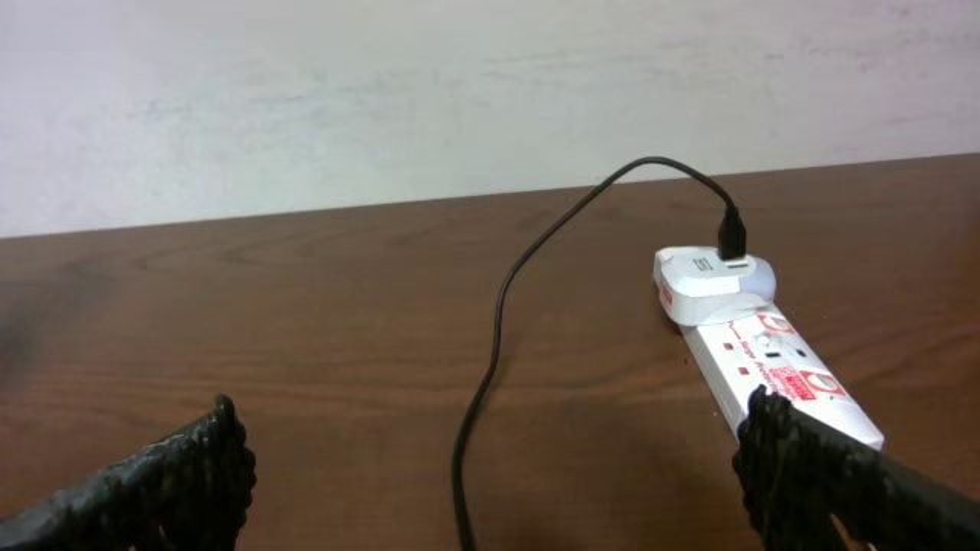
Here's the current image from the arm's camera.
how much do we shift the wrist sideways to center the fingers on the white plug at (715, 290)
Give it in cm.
14.6 right
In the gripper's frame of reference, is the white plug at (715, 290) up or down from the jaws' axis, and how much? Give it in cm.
7.0 down
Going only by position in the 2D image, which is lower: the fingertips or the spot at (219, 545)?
the spot at (219, 545)
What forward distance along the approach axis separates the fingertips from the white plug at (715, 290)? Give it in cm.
21.4
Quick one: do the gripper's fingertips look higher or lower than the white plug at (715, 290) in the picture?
lower
